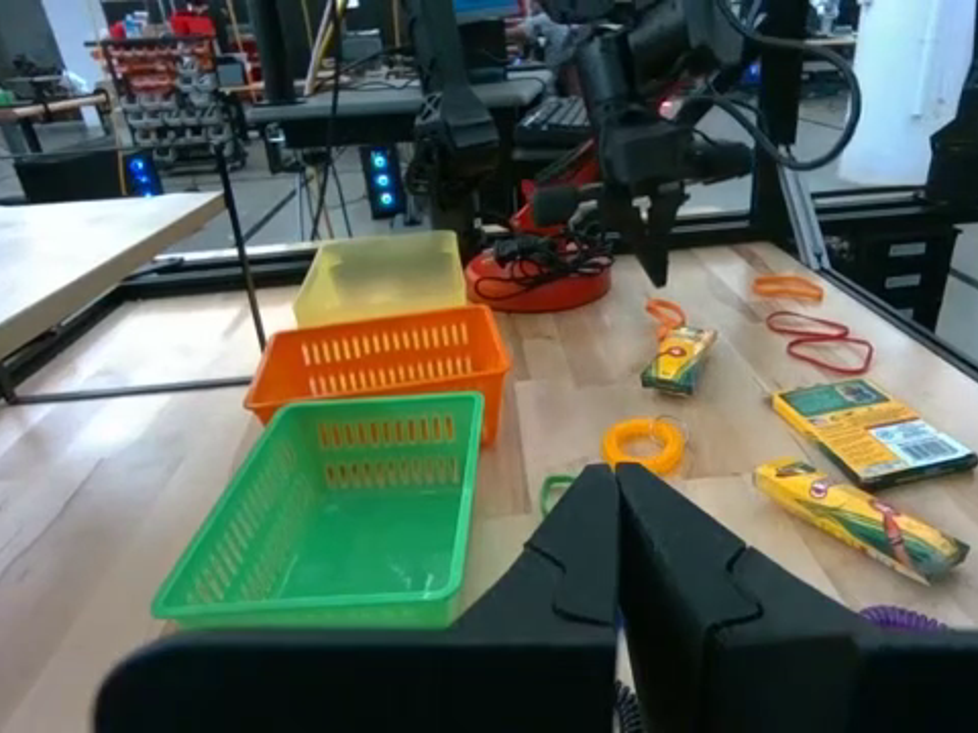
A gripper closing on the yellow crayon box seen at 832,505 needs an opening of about 1 inch.
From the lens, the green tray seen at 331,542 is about 14 inches away.
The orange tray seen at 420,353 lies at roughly 19 inches from the camera.
